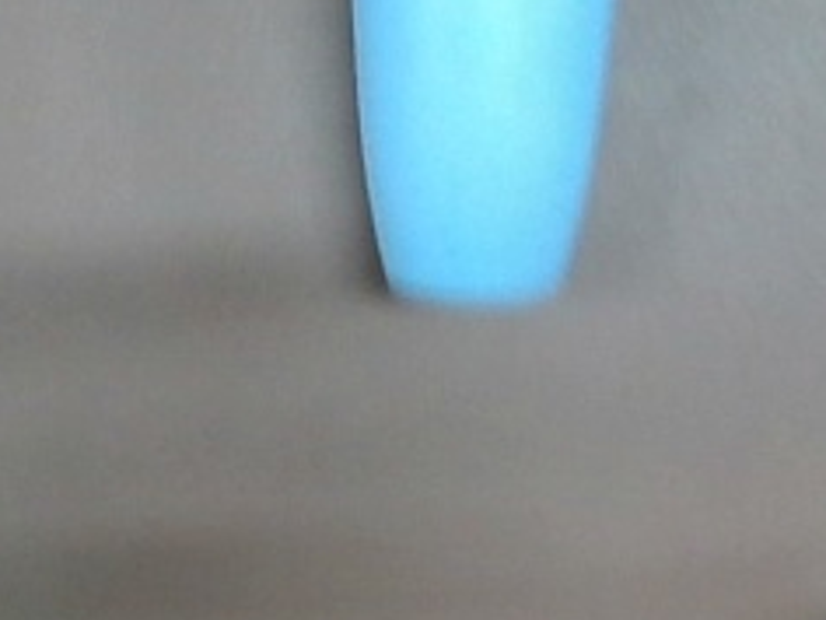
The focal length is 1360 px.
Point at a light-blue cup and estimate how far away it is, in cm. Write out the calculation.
Position in the image: (477, 1)
Edges: (358, 105), (603, 105)
Span in pixels = 603 - 358 = 245 px
Physical span ~ 6.9 cm
Depth = focal length * physical span / span in pixels = 1360 * 6.9 / 245 = 38.3 cm
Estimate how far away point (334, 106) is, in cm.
43.2
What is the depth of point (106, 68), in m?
0.429
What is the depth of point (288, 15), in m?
0.426
